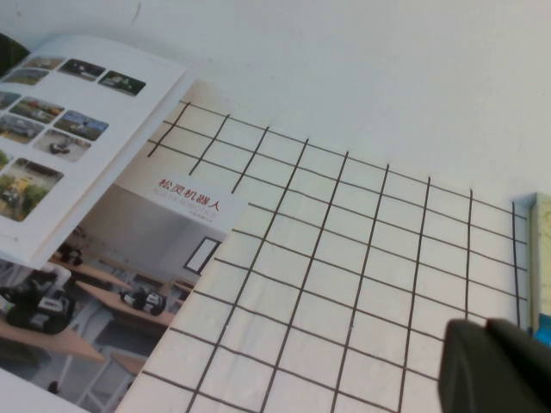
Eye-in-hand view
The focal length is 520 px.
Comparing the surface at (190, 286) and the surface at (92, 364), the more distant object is the surface at (190, 286).
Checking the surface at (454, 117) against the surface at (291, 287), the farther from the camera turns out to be the surface at (454, 117).
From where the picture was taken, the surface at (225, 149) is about 0.556 m away.
